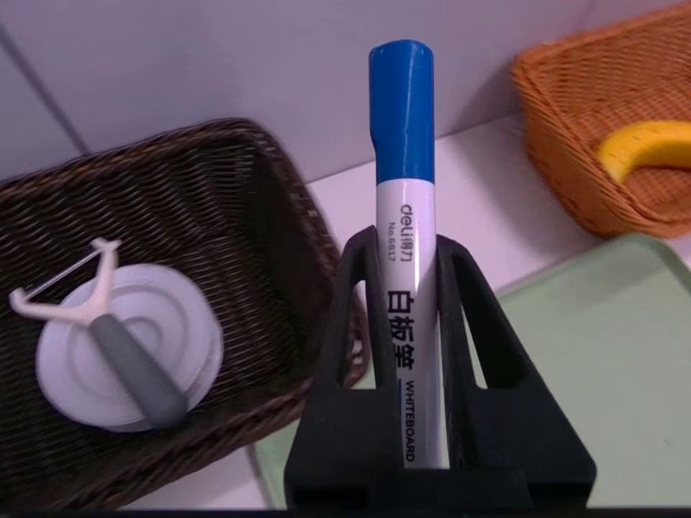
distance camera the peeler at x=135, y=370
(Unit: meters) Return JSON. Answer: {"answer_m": 0.277}
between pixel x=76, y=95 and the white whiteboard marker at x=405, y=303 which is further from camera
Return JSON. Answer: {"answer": "pixel x=76, y=95"}
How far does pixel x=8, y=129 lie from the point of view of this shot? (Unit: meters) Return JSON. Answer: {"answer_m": 0.267}
